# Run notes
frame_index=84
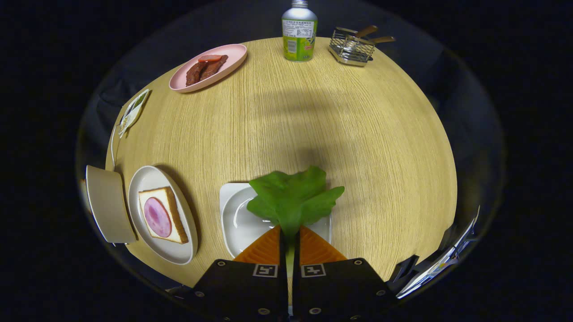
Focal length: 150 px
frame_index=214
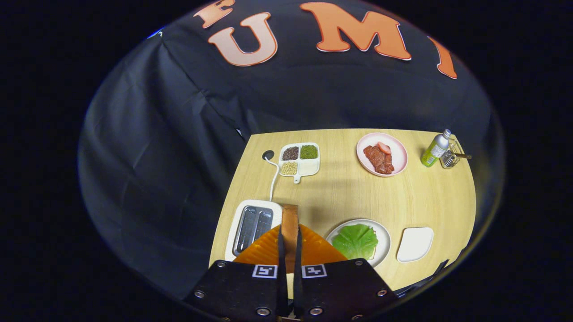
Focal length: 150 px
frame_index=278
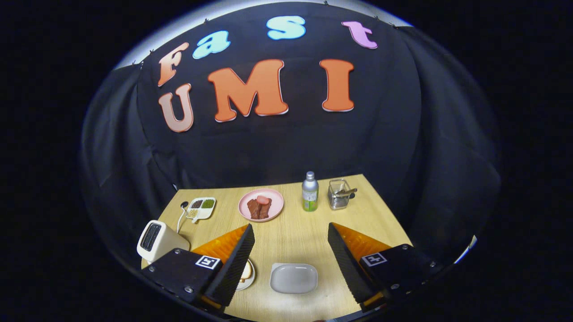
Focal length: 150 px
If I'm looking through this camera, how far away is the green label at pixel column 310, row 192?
Approx. 518mm
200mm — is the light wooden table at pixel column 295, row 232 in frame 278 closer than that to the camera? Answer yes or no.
No
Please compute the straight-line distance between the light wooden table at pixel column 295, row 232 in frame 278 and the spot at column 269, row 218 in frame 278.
Approx. 123mm
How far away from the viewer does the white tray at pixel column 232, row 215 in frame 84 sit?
Approx. 176mm
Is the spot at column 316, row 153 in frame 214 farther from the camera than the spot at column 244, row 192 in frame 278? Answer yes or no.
No
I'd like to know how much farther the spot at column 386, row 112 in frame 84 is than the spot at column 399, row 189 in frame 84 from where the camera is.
Approx. 29mm
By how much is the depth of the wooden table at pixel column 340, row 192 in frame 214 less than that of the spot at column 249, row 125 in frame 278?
223mm
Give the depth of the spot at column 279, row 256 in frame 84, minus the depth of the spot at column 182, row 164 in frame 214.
-622mm
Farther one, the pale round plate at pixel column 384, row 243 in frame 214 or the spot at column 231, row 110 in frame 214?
The spot at column 231, row 110 in frame 214
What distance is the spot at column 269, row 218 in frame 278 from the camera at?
Approx. 544mm
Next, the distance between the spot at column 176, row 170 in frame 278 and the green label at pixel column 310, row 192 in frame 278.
Approx. 1057mm
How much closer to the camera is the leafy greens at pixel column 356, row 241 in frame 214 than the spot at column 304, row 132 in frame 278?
361mm
